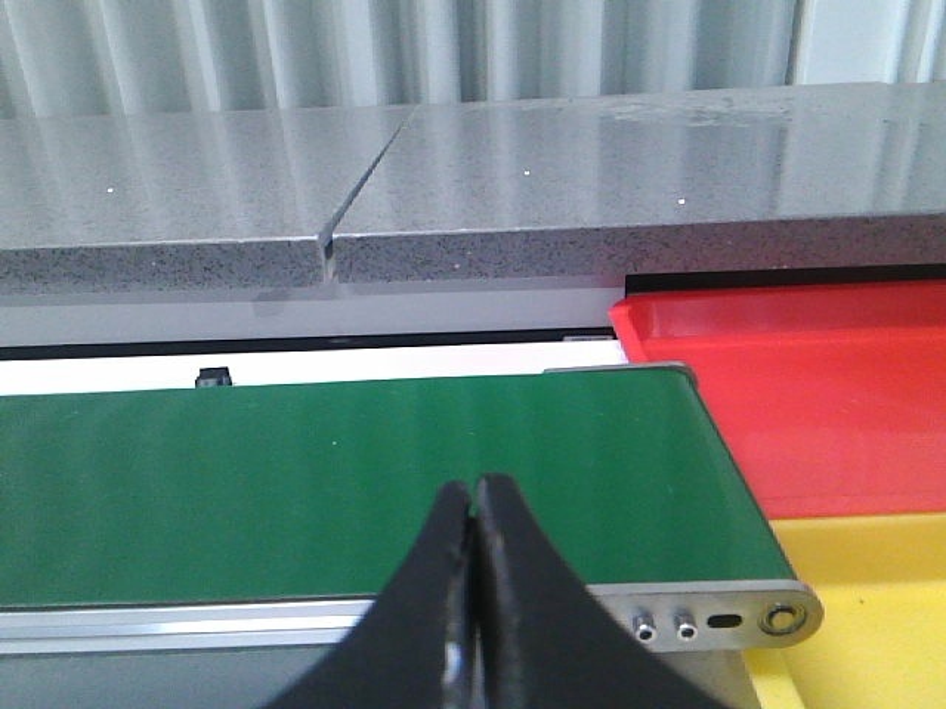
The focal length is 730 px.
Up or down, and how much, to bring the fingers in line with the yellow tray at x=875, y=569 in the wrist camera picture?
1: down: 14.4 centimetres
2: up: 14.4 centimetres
1: down: 14.4 centimetres
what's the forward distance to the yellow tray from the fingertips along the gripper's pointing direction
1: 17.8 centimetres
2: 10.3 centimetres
1: 17.8 centimetres
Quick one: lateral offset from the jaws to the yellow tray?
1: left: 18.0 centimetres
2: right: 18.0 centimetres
2: right: 18.0 centimetres
